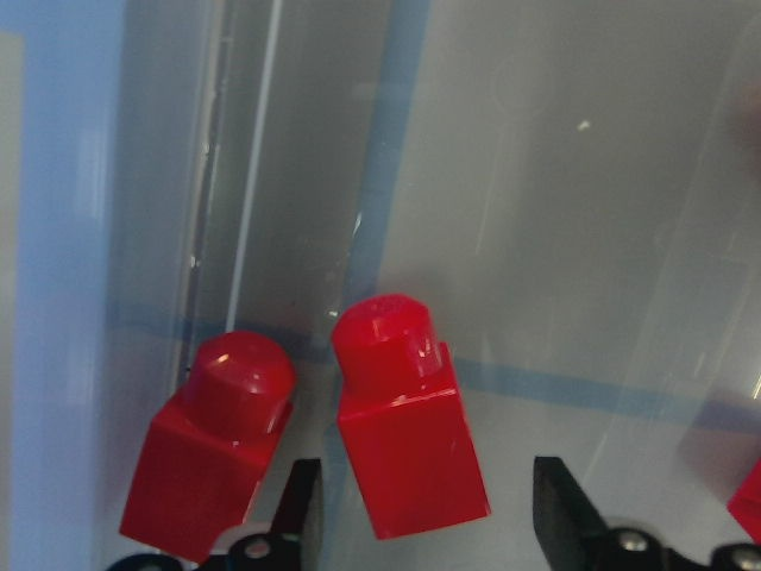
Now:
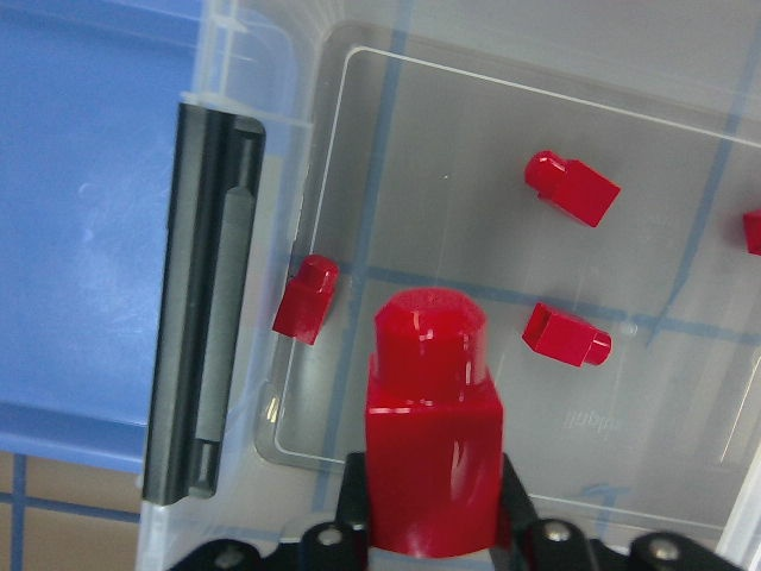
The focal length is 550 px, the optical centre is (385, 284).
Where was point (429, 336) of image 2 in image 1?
moved
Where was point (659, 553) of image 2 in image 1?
on the gripper
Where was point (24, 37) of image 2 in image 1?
out of view
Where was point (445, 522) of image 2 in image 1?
moved
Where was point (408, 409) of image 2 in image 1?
moved
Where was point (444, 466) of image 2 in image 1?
moved
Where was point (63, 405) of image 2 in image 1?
out of view
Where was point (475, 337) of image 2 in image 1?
moved
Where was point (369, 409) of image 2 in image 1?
moved
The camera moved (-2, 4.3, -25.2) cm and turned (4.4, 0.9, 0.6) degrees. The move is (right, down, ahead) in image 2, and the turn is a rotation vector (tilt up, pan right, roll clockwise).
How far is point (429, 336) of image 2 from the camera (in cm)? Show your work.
Same point in image 1: it moved, so can't triangulate
Estimated depth ≈ 13.6 cm
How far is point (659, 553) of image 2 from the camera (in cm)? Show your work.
Same point in image 1: it moves with the camera, so can't triangulate
Estimated depth ≈ 10.2 cm
